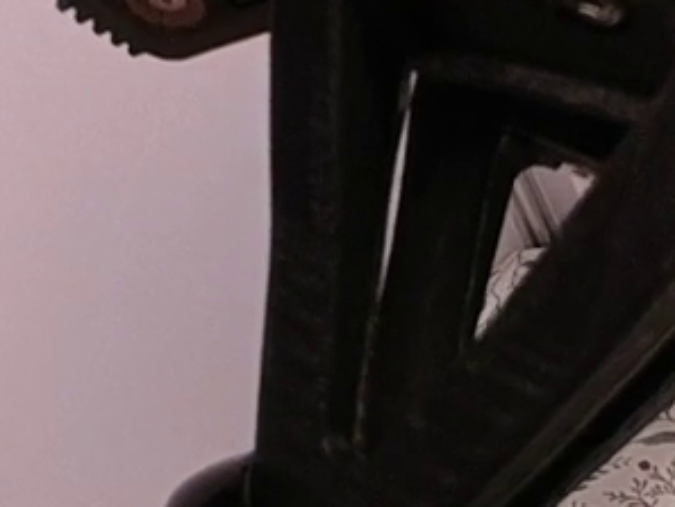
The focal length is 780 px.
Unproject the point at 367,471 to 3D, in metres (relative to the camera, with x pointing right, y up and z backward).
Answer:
(0.003, -0.021, -0.073)

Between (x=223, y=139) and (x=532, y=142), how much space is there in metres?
0.57

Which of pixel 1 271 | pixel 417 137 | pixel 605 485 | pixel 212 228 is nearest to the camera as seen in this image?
pixel 417 137

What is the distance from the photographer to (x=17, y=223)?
53.1 centimetres

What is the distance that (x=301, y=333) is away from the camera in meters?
0.08

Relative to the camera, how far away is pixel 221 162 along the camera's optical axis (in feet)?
2.10

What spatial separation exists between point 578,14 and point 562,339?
29 millimetres

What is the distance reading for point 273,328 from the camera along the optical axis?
0.267 ft

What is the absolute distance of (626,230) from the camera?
60 mm

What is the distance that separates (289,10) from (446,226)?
0.099 ft

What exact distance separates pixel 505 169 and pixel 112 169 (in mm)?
531

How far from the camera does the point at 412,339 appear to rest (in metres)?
0.09

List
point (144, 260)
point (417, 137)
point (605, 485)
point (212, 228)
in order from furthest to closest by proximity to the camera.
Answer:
point (212, 228), point (144, 260), point (605, 485), point (417, 137)

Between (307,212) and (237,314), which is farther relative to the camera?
(237,314)

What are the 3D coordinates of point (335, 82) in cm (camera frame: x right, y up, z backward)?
(0.0, 1.8, -7.9)

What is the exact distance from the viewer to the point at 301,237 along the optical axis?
0.08 m

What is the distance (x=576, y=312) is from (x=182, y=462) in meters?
0.56

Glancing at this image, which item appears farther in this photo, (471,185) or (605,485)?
(605,485)

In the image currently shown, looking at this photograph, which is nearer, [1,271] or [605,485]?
[605,485]

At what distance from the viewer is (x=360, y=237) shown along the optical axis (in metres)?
0.08

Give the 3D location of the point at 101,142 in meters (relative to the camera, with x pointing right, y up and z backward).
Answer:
(-0.182, 0.087, -0.579)

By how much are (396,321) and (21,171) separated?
51.7 centimetres

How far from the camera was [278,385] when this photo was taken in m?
0.08
